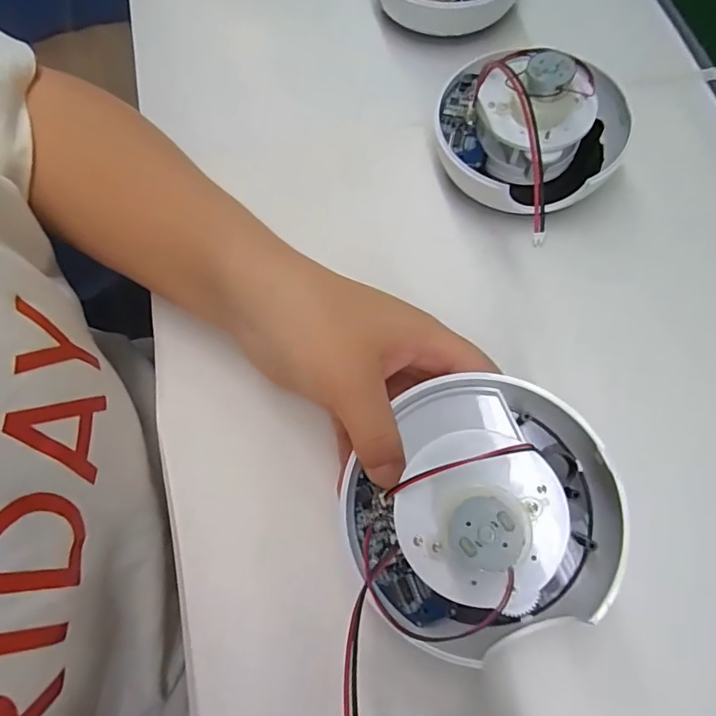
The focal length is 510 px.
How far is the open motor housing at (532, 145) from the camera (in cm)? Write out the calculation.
Endpoints: (452, 76), (604, 182)
Real size ≈ 10.4 cm
Apparent size = √((604 − 452)² + (182 − 76)²) = 185 px
Distance = focal length × real size ÷ apparent size = 510 × 10.4 ÷ 185 = 28.7 cm
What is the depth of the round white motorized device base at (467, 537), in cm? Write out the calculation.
Endpoints: (480, 372), (480, 668)
Real size ≈ 11.4 cm
Apparent size = 668 − 372 = 296 px
Distance = focal length × real size ÷ apparent size = 510 × 11.4 ÷ 296 = 19.6 cm
